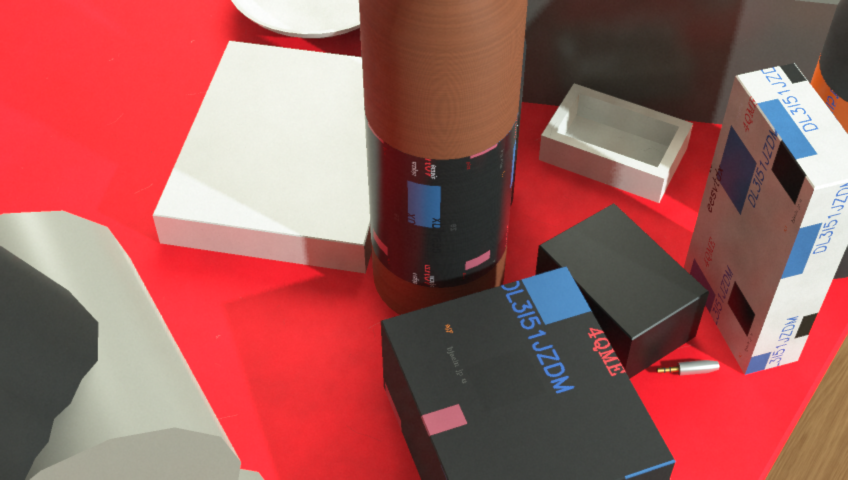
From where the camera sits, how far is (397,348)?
67.2 cm

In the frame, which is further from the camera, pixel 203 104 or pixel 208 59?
pixel 208 59

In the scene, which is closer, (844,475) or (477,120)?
(477,120)

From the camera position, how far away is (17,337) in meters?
0.299

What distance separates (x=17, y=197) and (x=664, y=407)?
46.8cm

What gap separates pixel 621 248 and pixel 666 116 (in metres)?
0.153

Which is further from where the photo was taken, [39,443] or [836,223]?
[836,223]

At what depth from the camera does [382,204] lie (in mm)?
704

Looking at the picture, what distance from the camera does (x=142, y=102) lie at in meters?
0.903

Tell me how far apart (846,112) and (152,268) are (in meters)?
0.451

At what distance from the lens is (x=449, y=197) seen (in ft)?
2.214

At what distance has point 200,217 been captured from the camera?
0.789 m

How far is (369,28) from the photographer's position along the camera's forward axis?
1.993ft

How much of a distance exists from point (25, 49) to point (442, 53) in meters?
0.480

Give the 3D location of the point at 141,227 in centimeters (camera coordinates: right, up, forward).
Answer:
(-19.5, 0.9, 82.3)

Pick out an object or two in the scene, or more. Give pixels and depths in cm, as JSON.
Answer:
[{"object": "box", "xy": [628, 286], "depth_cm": 72.9}]

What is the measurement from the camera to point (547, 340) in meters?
0.675

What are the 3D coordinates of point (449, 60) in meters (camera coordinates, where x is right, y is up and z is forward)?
(0.013, 0.090, 0.596)
